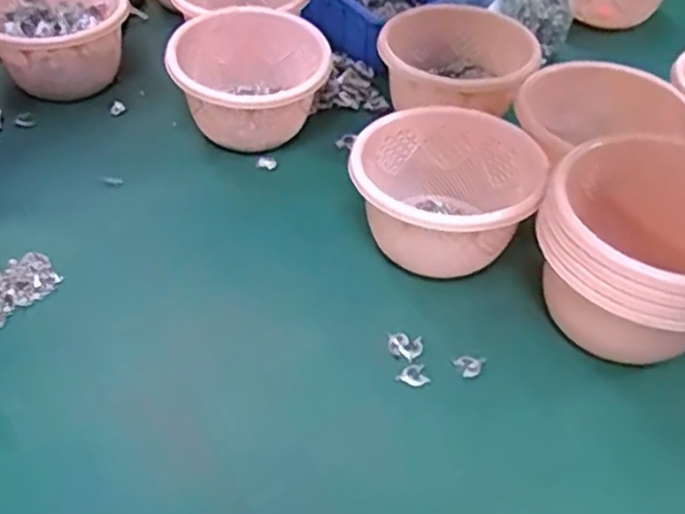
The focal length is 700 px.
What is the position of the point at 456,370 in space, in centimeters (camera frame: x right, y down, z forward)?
(8.3, 8.3, 52.1)

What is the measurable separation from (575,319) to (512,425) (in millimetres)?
98

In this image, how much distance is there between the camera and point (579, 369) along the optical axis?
1.745ft

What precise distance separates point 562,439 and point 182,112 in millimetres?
476

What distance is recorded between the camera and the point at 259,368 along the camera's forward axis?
504mm

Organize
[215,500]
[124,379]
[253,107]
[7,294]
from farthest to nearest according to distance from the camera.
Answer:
[253,107], [7,294], [124,379], [215,500]

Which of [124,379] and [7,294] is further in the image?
[7,294]

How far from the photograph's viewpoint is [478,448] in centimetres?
47.9

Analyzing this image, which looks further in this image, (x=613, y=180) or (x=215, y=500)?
(x=613, y=180)

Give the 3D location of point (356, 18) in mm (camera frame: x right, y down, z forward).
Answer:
(15, -263, 773)

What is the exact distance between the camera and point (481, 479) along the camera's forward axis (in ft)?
1.521

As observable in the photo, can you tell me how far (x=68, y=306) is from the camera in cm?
54.2

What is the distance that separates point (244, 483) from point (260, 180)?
302 mm

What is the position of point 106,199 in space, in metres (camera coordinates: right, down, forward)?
(-0.215, -0.052, 0.624)

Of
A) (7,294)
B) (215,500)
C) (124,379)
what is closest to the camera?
(215,500)

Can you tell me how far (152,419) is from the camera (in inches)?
18.69

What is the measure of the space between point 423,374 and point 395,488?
3.66 inches

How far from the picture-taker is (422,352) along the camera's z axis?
530 millimetres

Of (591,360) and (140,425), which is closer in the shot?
(140,425)

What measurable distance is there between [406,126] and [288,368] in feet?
0.775

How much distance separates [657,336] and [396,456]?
20.4cm

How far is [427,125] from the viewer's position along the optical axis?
1.987 ft

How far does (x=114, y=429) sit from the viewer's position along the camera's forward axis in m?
0.469
